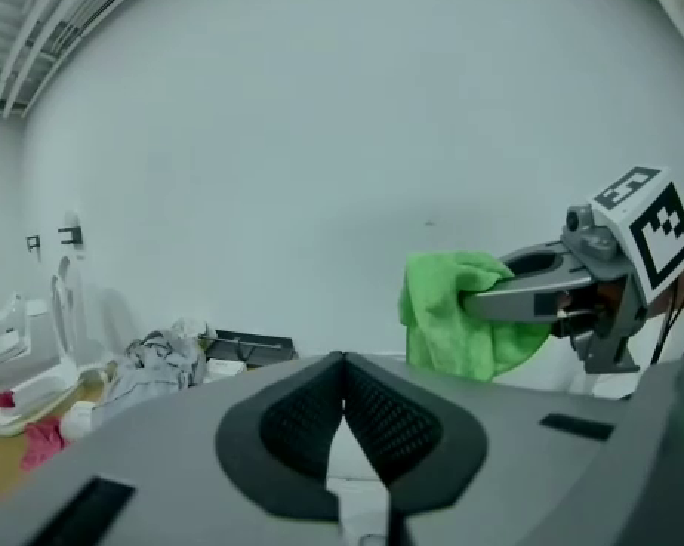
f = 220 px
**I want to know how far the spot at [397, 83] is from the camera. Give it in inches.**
17.1 in

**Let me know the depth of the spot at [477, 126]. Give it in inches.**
17.1 in

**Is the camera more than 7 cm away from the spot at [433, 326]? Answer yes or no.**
Yes

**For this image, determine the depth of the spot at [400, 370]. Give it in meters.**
0.094 m

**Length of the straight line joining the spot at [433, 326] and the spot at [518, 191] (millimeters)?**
531 mm

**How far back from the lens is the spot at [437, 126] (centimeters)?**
45.1 cm

